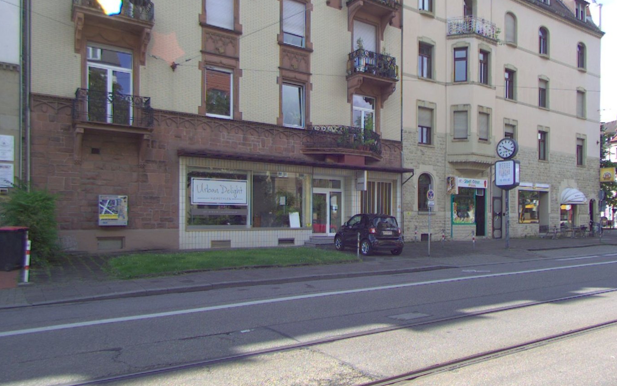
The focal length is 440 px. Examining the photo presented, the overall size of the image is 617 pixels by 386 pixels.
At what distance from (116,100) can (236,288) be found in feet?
50.5

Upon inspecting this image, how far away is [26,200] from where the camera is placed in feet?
40.2

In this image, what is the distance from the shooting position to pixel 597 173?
112 ft

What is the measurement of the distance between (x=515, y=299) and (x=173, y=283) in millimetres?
6862

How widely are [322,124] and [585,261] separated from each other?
11.8 meters

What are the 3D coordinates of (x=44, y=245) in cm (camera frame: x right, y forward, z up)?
(-786, 1341, -151)

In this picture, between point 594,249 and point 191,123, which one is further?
point 594,249

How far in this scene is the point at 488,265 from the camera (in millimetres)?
14196

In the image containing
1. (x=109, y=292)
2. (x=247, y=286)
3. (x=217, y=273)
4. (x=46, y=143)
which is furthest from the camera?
(x=46, y=143)

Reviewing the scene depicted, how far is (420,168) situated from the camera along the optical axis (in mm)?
24089

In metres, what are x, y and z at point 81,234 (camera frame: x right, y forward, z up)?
(-7.71, 15.27, -1.37)

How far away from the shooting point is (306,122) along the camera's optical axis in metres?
20.2

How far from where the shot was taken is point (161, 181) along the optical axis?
16.8m

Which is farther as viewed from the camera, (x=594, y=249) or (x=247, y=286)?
(x=594, y=249)

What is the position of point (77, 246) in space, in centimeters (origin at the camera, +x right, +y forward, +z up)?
(-781, 1518, -173)

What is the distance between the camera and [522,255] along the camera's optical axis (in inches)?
703

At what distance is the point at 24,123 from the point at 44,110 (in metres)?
0.74

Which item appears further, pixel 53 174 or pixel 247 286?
pixel 53 174

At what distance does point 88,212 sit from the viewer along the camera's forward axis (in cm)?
1542

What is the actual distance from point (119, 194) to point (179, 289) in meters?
7.68

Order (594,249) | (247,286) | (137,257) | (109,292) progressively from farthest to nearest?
(594,249), (137,257), (247,286), (109,292)

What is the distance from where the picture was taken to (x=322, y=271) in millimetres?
11955

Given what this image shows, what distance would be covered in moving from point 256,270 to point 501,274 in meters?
6.40
